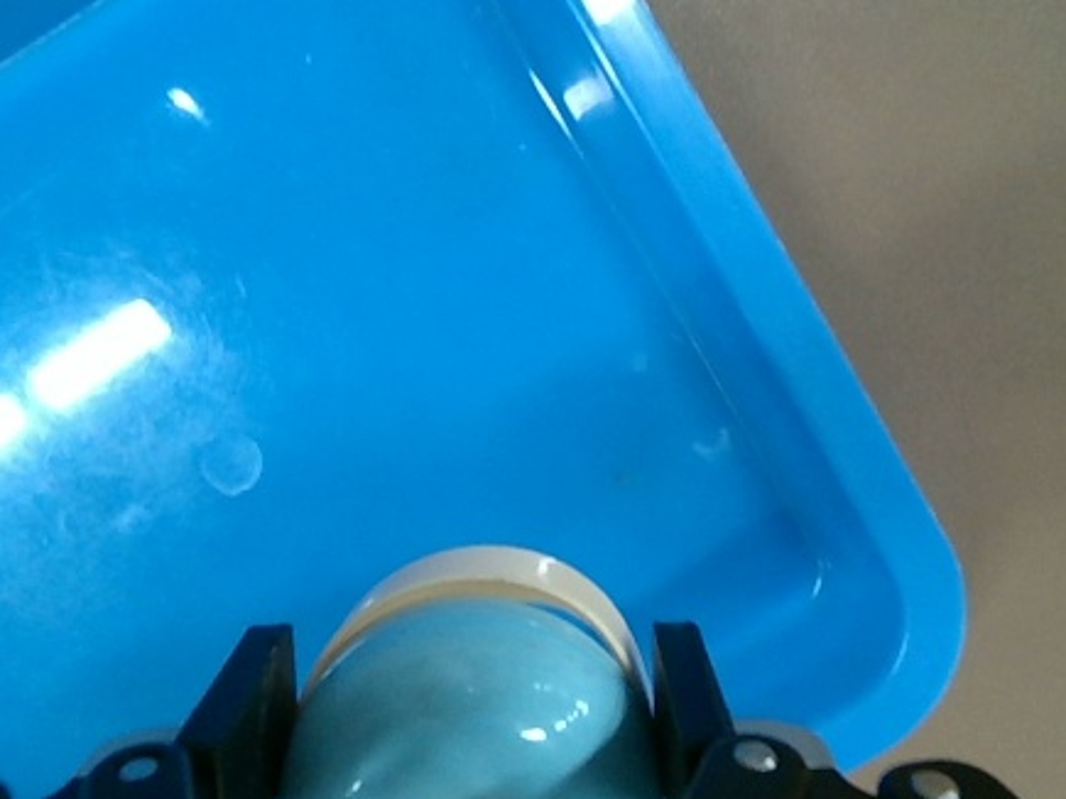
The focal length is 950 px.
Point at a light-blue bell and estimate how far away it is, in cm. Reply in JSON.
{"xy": [454, 746], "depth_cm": 12.6}
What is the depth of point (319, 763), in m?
0.132
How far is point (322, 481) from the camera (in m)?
0.237
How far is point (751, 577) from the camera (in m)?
0.240
